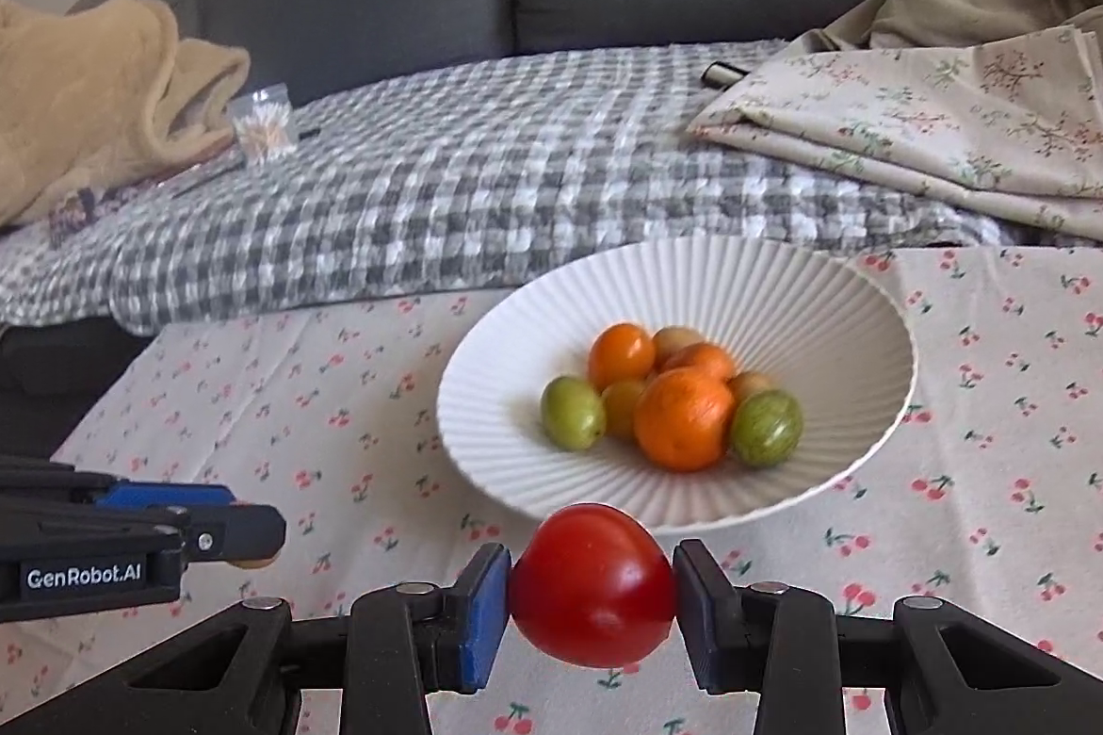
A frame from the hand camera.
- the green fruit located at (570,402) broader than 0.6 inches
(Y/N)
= Y
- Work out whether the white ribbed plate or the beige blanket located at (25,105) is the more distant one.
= beige blanket
